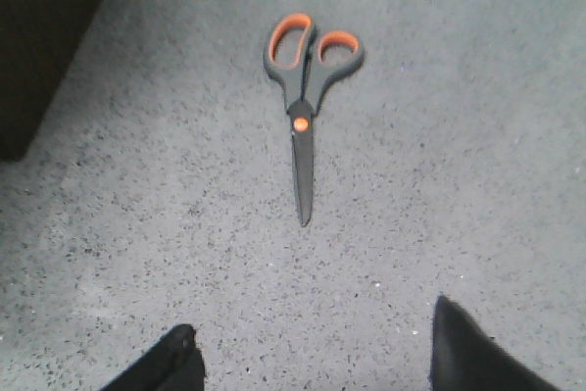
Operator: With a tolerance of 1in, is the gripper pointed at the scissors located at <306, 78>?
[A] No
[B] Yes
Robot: A
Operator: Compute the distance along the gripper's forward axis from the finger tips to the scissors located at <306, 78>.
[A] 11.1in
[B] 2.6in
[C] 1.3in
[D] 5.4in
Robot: A
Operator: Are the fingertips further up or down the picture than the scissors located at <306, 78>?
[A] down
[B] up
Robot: A
